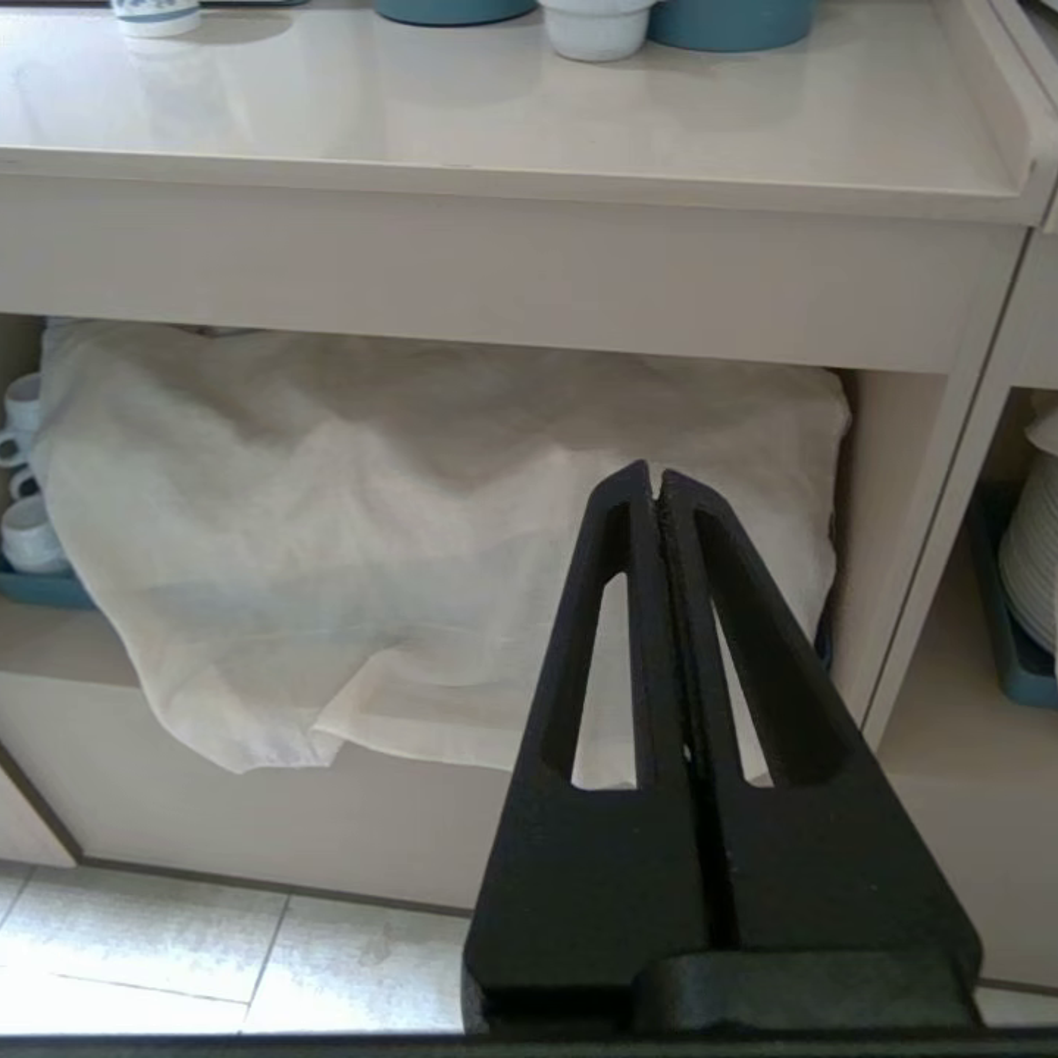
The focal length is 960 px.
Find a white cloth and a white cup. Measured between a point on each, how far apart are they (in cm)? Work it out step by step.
White cloth: pixel (313, 487), depth ~ 79.5 cm
White cup: pixel (33, 548), depth ~ 89.4 cm
Gap across the image ~ 29.5 cm
Depth gap = 89.4 - 79.5 = 9.9 cm
Straight-line distance = sqrt(gap across the image**2 + depth gap**2) = sqrt(29.5**2 + 9.9**2) = 31.1 cm
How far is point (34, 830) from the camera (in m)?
1.06
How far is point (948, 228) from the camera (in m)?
0.46
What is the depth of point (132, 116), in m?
0.52
